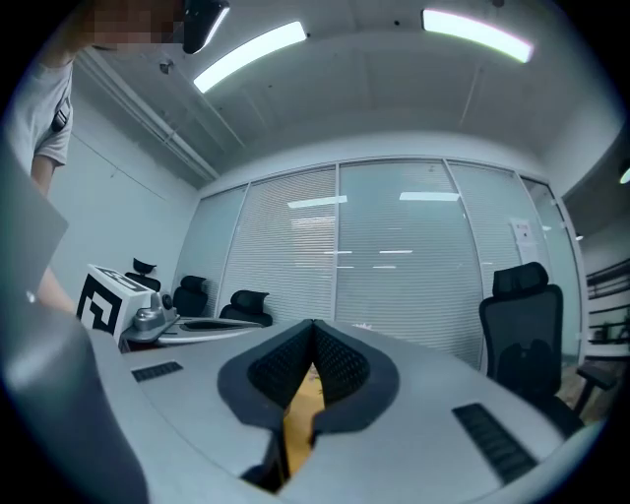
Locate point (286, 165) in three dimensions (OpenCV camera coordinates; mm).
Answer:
(-338, -959, 1578)

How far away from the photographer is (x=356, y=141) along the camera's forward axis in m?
1.427

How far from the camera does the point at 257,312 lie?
0.924 metres

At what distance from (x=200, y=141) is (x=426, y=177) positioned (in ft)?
10.912

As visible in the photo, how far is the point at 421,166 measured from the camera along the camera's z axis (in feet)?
3.634

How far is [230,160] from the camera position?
209.2 cm

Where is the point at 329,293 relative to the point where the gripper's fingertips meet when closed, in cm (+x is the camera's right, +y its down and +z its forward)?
(9.9, 26.3, 89.7)

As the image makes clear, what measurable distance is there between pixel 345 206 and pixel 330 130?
126.8cm

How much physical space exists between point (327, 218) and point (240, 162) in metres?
1.801

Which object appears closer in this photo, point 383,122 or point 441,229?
point 441,229

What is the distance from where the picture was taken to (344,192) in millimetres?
1238

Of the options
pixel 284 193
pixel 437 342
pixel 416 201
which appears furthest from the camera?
pixel 284 193

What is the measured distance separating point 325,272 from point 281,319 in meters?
0.484

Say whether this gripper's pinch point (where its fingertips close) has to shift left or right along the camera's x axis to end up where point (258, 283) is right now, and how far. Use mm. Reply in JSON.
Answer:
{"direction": "left", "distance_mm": 474}

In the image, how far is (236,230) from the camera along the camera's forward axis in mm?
1462

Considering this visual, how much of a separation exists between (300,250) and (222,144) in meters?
2.427

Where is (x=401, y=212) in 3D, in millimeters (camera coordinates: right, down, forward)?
(652, -279, 1033)

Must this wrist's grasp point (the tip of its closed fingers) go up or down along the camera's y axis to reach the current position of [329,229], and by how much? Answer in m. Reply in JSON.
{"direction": "up", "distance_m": 0.200}

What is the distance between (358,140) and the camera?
142.6 centimetres

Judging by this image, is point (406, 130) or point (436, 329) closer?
point (436, 329)

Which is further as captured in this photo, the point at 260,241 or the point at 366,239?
the point at 260,241

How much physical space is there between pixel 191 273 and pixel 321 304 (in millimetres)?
1622

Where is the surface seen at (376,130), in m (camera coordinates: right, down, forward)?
(0.719, -1.406, 1.422)

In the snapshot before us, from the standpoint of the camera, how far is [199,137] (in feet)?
5.921

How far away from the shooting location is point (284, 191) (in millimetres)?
1454

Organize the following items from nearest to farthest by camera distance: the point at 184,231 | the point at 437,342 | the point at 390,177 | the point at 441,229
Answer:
the point at 437,342 < the point at 441,229 < the point at 390,177 < the point at 184,231

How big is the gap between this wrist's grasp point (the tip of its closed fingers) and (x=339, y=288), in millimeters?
925
